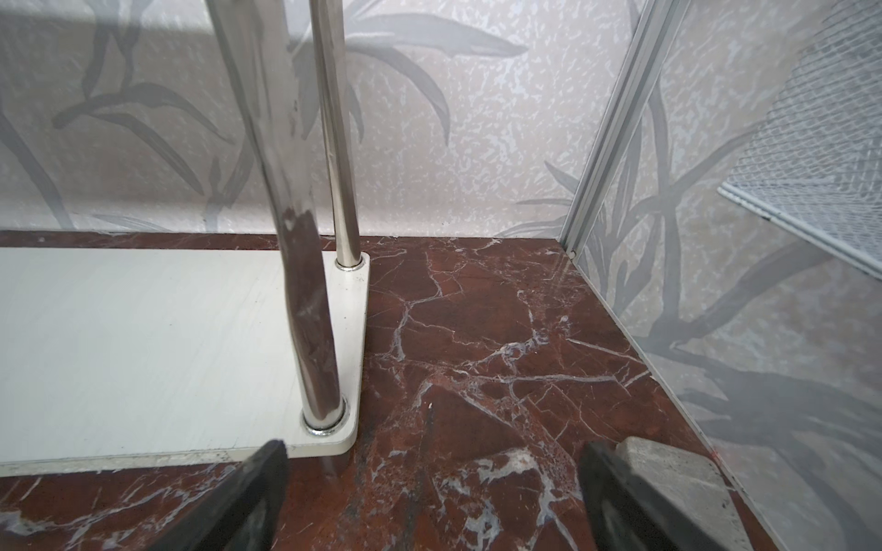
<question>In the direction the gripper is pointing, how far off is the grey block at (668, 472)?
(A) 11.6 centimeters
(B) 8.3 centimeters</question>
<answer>B</answer>
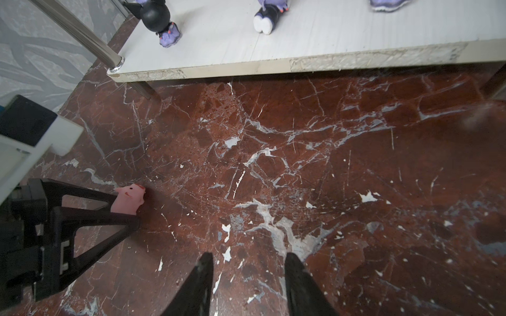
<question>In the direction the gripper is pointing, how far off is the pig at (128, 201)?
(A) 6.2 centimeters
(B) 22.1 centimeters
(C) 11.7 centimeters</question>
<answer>C</answer>
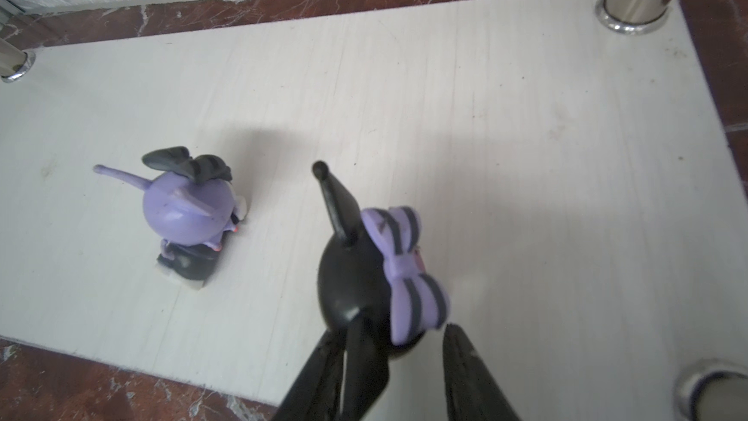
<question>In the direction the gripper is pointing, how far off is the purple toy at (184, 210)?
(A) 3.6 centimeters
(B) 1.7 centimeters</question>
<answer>A</answer>
